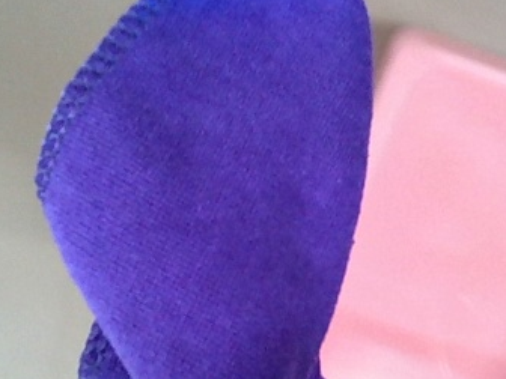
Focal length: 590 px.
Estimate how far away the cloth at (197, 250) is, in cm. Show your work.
Actual size ≈ 6.7 cm
Opposite edges: (61, 249), (349, 253)
Size in the image = √((349 − 61)² + (253 − 249)²) = 288 px
Depth = focal length × actual size ÷ size in the image = 590 × 6.7 ÷ 288 = 13.7 cm
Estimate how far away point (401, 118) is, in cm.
34.0
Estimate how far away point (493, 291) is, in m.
0.40
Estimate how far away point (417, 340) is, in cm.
42.8
